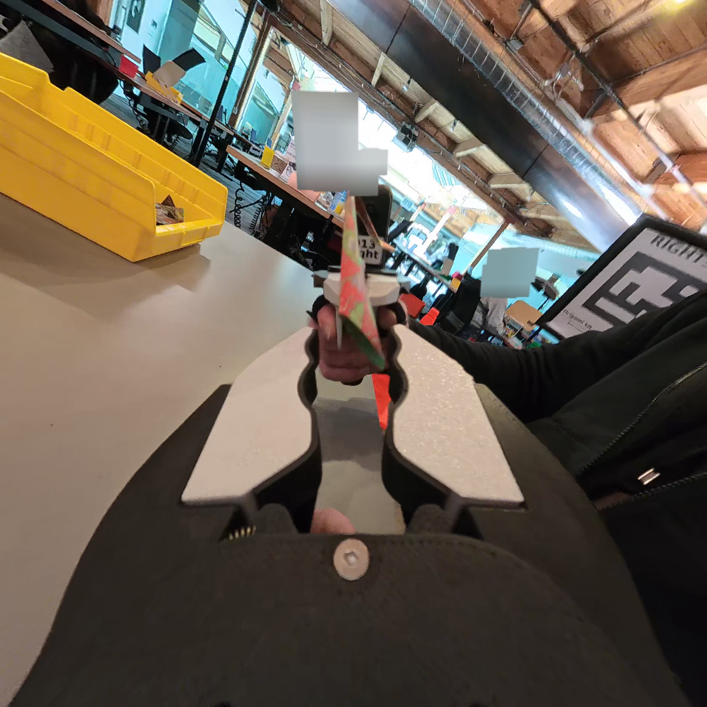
### Between the point at (626, 46) and the point at (601, 347), which is at greater depth?
the point at (626, 46)

### Determine whether the point at (13, 603) is positioned farther from the camera than the point at (673, 580).
no

### What distance is the point at (628, 210) from the camera at (m)? No need to be exact.
around 3.6 meters

### What distance separates the point at (491, 130) from the camera (m)? No need to be exact.
around 3.6 meters

